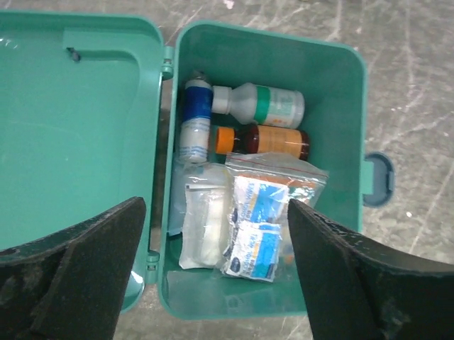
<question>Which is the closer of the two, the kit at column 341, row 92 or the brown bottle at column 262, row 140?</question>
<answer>The kit</answer>
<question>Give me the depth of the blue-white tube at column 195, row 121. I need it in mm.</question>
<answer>278 millimetres</answer>
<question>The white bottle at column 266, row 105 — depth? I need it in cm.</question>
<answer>29.1 centimetres</answer>
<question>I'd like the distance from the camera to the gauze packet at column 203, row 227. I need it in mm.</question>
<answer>273 millimetres</answer>
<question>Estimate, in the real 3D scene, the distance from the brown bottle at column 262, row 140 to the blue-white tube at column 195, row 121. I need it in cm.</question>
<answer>7.2 centimetres</answer>
